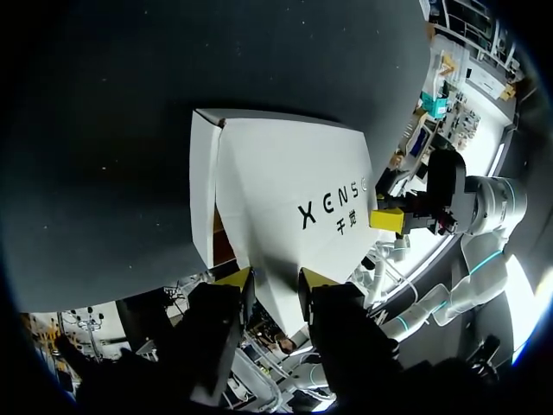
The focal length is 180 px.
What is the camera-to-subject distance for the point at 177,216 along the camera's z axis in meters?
0.15

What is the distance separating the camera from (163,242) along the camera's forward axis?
0.517 feet

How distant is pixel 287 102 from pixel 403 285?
18.380 ft

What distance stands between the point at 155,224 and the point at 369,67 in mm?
326

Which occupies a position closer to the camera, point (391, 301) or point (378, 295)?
point (378, 295)

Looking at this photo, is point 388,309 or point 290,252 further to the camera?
point 388,309

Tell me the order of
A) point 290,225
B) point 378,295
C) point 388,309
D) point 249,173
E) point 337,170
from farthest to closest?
point 388,309 > point 378,295 > point 337,170 > point 290,225 > point 249,173

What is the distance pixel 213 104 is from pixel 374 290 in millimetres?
1517

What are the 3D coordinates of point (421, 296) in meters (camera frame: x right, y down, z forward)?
(3.683, 2.388, 3.150)

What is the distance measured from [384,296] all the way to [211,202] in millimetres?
1556

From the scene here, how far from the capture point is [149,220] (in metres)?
0.13

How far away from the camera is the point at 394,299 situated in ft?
12.57

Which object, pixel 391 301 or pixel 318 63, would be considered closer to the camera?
pixel 318 63

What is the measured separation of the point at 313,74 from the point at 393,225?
0.22 m

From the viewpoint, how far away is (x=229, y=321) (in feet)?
0.21

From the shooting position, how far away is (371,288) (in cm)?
119.8

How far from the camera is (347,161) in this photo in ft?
0.57

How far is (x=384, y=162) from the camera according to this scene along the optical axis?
0.52m

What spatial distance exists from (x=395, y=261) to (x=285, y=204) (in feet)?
4.62

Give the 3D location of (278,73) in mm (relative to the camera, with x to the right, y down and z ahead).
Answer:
(0, -109, 126)

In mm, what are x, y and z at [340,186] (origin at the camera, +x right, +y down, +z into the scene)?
(58, -16, 164)

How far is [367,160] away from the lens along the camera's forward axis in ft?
0.72

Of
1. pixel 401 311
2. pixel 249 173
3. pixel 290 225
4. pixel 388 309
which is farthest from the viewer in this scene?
pixel 388 309
